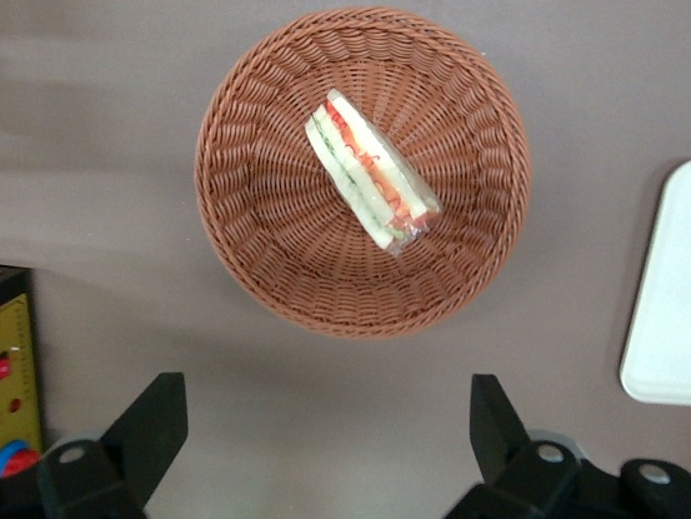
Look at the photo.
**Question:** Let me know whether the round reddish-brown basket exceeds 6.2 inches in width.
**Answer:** Yep.

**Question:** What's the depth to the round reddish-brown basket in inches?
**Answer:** Around 19.0 inches.

